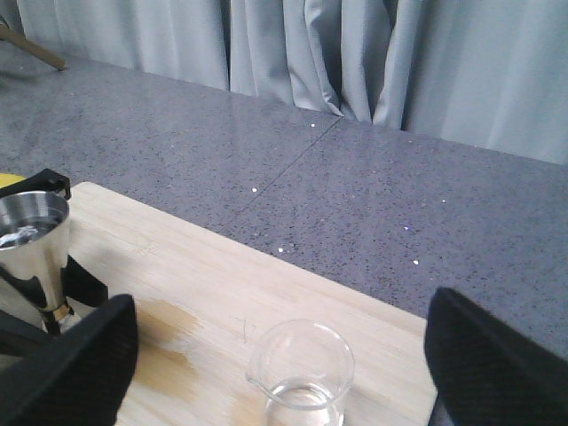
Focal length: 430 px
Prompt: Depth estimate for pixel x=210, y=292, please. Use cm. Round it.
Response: 33

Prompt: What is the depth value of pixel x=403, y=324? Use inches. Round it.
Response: 12

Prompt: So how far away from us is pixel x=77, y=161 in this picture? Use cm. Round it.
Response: 52

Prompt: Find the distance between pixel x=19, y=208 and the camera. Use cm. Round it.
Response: 22

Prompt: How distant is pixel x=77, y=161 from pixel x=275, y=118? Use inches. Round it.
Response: 10

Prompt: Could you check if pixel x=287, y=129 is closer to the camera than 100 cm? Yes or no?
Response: Yes.

